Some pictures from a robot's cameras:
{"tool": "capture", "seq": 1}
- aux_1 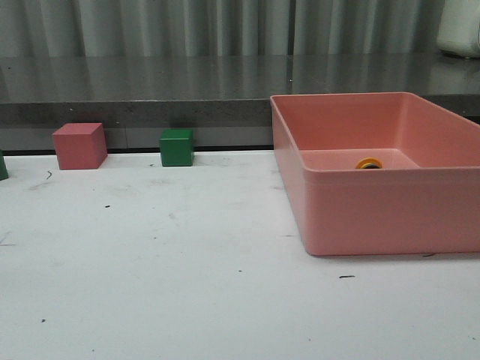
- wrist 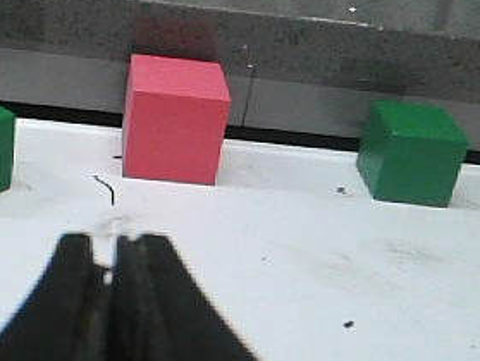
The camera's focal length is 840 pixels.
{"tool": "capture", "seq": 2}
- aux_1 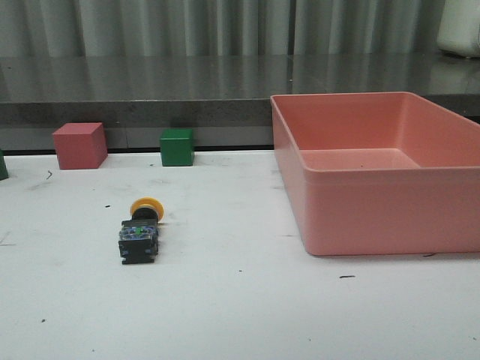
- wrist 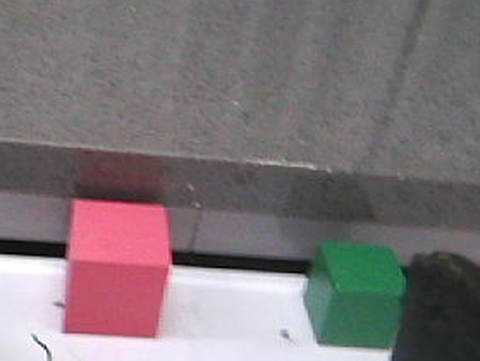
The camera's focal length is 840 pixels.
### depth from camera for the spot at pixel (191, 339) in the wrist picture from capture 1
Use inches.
Estimated at 3 inches.

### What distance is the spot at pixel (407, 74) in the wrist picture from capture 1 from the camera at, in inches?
Approximately 23 inches.

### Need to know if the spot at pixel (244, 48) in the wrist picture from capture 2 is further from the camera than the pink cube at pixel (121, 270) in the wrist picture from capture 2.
yes

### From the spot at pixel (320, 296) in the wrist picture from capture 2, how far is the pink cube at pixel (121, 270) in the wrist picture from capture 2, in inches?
I get 5 inches.

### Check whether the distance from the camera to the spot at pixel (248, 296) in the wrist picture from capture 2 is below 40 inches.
yes

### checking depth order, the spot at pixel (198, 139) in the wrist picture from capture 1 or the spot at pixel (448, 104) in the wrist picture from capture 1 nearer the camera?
Going with the spot at pixel (198, 139) in the wrist picture from capture 1.

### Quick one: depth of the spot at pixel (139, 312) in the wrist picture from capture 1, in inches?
Roughly 4 inches from the viewpoint.

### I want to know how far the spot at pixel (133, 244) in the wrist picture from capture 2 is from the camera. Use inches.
20 inches from the camera.

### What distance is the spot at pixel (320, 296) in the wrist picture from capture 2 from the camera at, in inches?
I'd say 22 inches.

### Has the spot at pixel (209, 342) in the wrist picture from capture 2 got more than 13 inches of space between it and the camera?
yes

